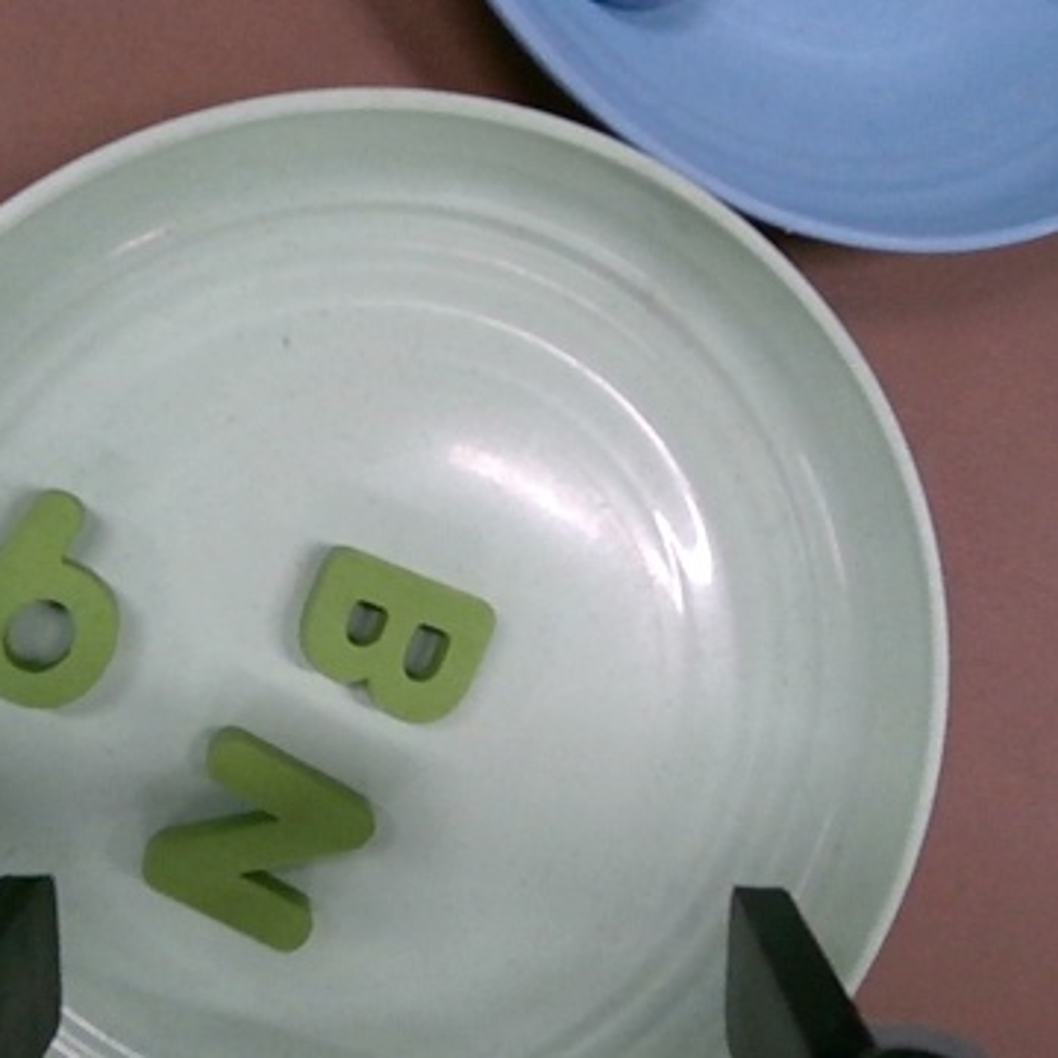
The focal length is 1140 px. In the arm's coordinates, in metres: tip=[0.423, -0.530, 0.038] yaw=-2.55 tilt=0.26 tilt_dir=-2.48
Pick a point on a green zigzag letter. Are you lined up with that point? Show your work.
Green zigzag letter: pixel (213, 865)
Where the gripper would land: (358, 860)
Offset right in the picture ~ -0.025 m
Offset up in the picture ~ 0.001 m
Picture right, in the arm's axes = (cos(yaw), sin(yaw)) = (cos(-2.55), sin(-2.55)) = (-0.830, -0.558)
Picture up, in the arm's axes = (-sin(yaw), cos(yaw)) = (0.558, -0.830)
Move = offset right * picture right + offset up * picture up = -0.025 * (-0.830, -0.558) + 0.001 * (0.558, -0.830) = (0.021, 0.013) m
Target = tip + move = (0.423, -0.530) + (0.021, 0.013) = (0.444, -0.517) m
Length of the move = sqrt(0.021**2 + 0.013**2) = 0.025 m
Lined up (within 0.02 m)? 0.025 >= 0.02, so no
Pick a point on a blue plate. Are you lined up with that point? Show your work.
Blue plate: pixel (880, 77)
Where the gripper would land: (358, 860)
Offset right in the picture ~ 0.105 m
Offset up in the picture ~ 0.139 m
Picture right, in the arm's axes = (cos(yaw), sin(yaw)) = (cos(-2.55), sin(-2.55)) = (-0.830, -0.558)
Picture up, in the arm's axes = (-sin(yaw), cos(yaw)) = (0.558, -0.830)
Move = offset right * picture right + offset up * picture up = 0.105 * (-0.830, -0.558) + 0.139 * (0.558, -0.830) = (-0.010, -0.174) m
Target = tip + move = (0.423, -0.530) + (-0.010, -0.174) = (0.413, -0.704) m
Length of the move = sqrt((-0.010)**2 + (-0.174)**2) = 0.174 m
Lined up (within 0.02 m)? 0.174 >= 0.02, so no
